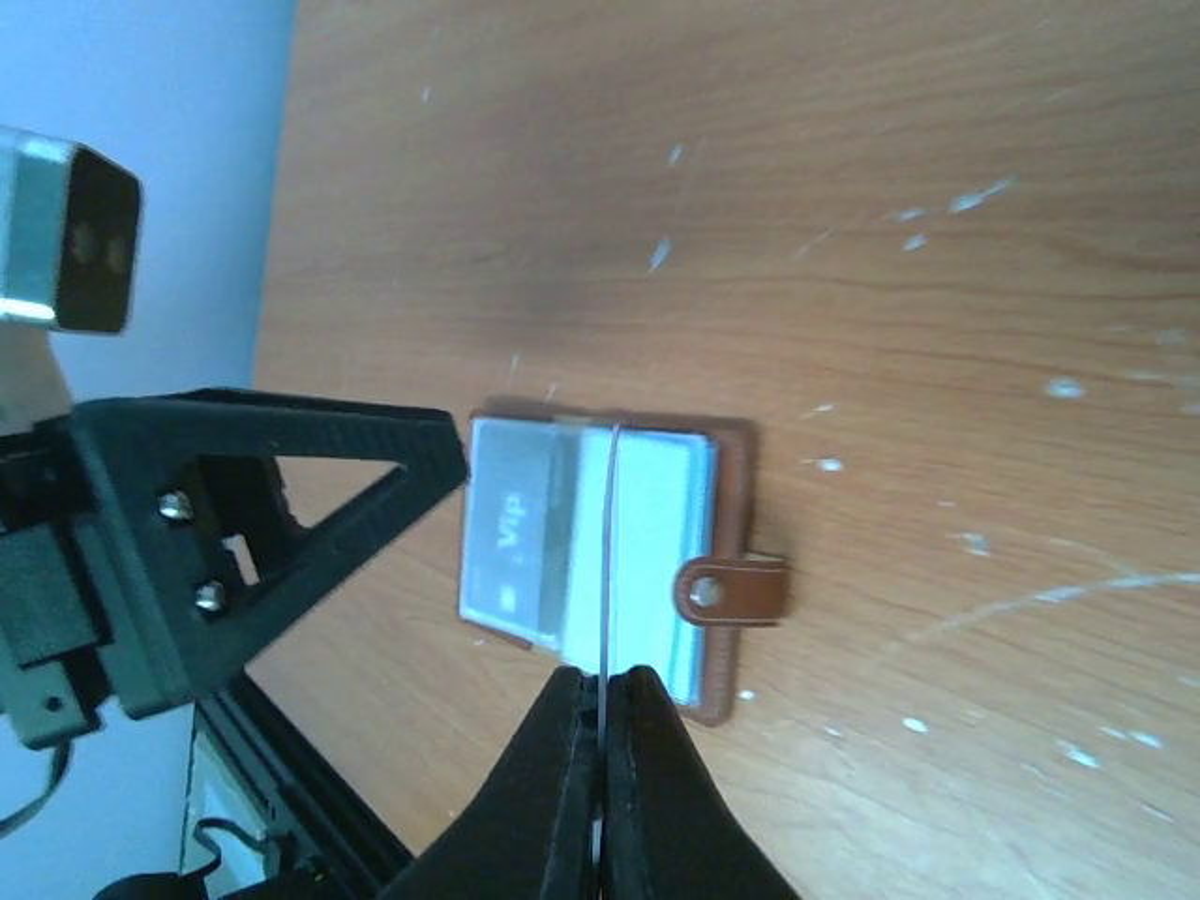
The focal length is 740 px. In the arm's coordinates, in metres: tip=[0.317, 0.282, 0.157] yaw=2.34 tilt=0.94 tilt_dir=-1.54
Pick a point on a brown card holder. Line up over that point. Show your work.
Brown card holder: pixel (732, 589)
Going straight down, the gripper lands at: (998, 601)
Offset right in the picture ≈ -0.069 m
Offset up in the picture ≈ 0.001 m
Picture right, in the arm's axes = (cos(yaw), sin(yaw)) = (cos(2.34), sin(2.34)) = (-0.696, 0.718)
Picture up, in the arm's axes = (-sin(yaw), cos(yaw)) = (-0.718, -0.696)
Move = offset right × picture right + offset up × picture up = -0.069 × (-0.696, 0.718) + 0.001 × (-0.718, -0.696) = (0.047, -0.050) m
New position = tip + move = (0.317, 0.282) + (0.047, -0.050) = (0.364, 0.232) m
Length of the move = √(0.047² + (-0.050)²) = 0.069 m
Lined up before the move (within 0.02 m)? 0.069 ≥ 0.02, so no
